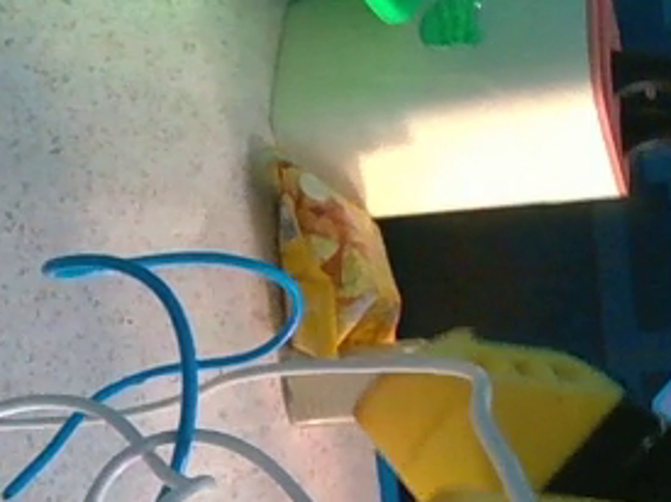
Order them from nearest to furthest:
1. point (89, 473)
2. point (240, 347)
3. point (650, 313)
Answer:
point (89, 473) → point (240, 347) → point (650, 313)

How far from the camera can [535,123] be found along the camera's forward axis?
1.775 ft

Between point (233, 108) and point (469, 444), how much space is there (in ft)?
1.256

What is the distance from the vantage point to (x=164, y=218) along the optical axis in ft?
1.582

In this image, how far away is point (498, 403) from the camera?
0.211 meters

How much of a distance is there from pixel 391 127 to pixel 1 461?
0.306m

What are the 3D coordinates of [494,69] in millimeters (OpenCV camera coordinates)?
(91, -102, 543)

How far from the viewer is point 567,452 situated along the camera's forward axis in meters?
0.219

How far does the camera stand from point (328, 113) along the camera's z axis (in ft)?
1.927

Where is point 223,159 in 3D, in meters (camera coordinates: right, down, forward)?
(-0.061, -0.050, 0.544)

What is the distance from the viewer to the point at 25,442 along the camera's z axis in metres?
0.374

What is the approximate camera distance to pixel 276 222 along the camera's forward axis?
59.2cm

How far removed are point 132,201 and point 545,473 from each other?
0.291m

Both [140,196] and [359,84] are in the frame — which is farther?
[359,84]

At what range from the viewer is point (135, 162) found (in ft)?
1.525

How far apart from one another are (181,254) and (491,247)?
348mm

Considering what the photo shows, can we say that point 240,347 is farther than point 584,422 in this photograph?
Yes

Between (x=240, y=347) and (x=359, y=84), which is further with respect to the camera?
(x=359, y=84)

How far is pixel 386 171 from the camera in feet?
1.979

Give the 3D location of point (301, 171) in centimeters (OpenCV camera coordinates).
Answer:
(-1.9, -4.6, 57.3)

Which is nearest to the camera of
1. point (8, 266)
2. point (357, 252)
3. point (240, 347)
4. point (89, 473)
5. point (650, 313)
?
point (8, 266)

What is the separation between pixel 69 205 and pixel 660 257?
43.1 cm

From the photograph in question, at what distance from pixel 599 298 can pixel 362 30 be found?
0.263m
